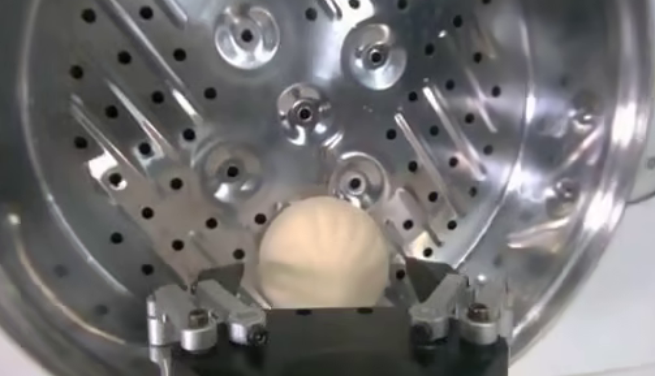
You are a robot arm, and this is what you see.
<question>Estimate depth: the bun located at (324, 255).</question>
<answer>9.2 inches</answer>
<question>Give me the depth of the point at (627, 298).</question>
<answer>20.9 inches</answer>
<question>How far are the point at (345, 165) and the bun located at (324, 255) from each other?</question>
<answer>2.0 inches</answer>
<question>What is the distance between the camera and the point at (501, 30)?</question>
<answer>9.8 inches</answer>
